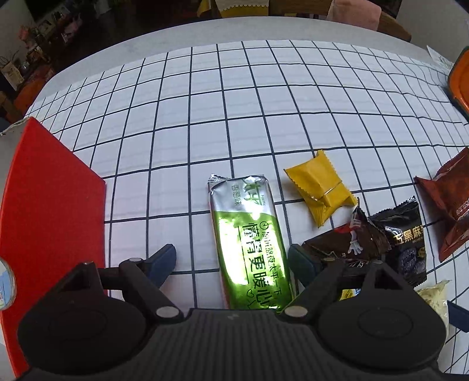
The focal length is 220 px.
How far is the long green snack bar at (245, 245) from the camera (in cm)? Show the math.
Physical span ≈ 4.4 cm
Edges: (217, 250), (282, 239)
Span in the image = √((282 - 217)² + (250 - 239)²) = 66 px
Depth = focal length × physical span / span in the image = 220 × 4.4 / 66 = 14.7 cm
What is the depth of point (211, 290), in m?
0.151
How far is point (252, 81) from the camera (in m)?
0.233
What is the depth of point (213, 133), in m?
0.206
